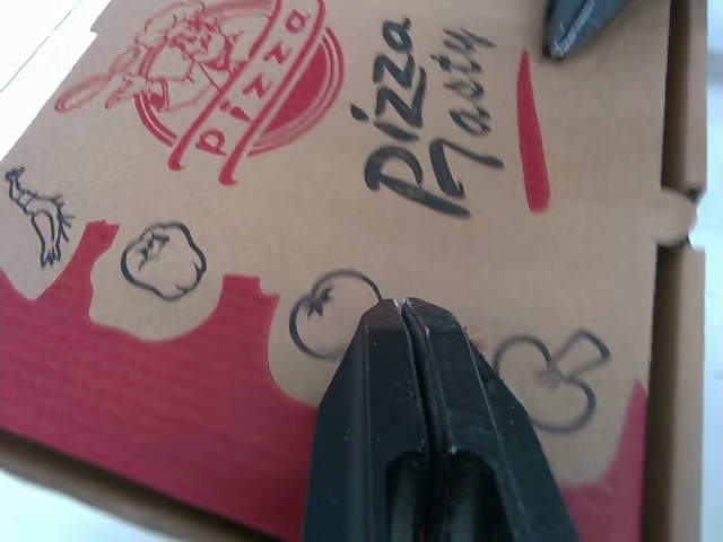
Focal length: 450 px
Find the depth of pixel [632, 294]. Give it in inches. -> 4.0 inches
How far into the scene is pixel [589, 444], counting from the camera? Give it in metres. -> 0.089 metres
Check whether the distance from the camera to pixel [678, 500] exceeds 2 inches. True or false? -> True
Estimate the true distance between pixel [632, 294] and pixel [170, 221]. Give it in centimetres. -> 11.6 centimetres
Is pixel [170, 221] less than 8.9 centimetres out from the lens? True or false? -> False
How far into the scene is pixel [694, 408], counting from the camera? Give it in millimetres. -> 93 millimetres
